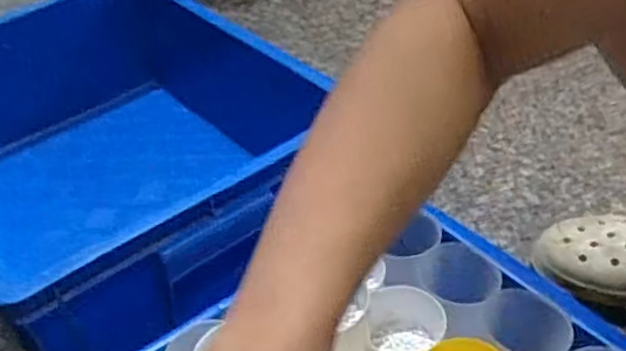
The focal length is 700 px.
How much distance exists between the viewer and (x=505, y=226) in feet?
2.384

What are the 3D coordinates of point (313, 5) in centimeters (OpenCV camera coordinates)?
(0.0, -27.5, 112.8)

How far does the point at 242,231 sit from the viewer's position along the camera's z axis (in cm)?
58.5

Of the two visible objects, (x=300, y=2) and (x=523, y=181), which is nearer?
(x=523, y=181)

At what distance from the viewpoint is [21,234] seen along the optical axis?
753 mm

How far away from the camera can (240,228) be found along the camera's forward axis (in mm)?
585

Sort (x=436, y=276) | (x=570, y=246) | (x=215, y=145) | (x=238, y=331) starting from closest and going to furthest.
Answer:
(x=238, y=331), (x=436, y=276), (x=570, y=246), (x=215, y=145)

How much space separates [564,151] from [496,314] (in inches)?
14.13

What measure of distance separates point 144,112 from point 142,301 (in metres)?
0.427

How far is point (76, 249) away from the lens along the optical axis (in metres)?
0.736

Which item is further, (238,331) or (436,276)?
(436,276)

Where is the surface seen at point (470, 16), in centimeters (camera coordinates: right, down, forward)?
(7.1, -7.1, 31.8)

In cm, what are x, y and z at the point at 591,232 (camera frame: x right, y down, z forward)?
(25.2, 5.1, 64.6)

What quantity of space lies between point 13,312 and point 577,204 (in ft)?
1.824

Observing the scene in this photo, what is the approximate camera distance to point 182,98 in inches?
35.95

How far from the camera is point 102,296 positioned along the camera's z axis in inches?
21.31

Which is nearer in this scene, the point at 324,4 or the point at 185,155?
the point at 185,155

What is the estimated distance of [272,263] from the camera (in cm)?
27.4

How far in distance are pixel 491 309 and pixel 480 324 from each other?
1.6 cm

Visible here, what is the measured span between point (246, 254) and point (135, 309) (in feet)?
0.334

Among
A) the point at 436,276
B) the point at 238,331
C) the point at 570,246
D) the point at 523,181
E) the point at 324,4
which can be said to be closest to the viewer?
the point at 238,331

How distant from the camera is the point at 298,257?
0.269 metres

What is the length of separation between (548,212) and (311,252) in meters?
0.531
